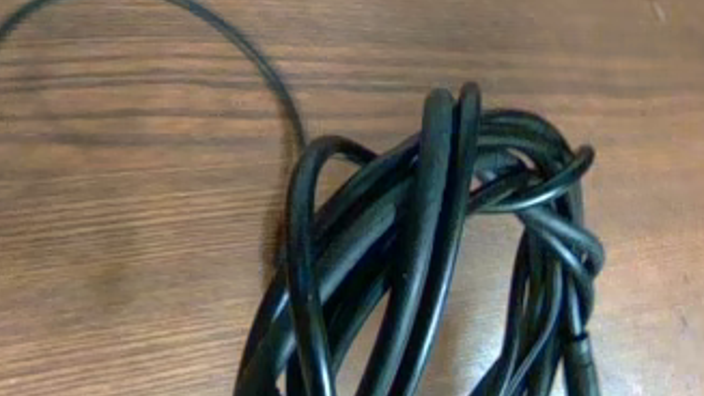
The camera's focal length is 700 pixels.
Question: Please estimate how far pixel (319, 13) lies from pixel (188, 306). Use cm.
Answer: 12cm

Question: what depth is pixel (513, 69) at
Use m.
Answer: 0.32m

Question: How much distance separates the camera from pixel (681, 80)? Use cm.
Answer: 38cm

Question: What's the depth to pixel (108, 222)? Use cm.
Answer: 24cm

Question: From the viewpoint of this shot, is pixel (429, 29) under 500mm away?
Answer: Yes

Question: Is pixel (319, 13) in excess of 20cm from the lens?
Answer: Yes

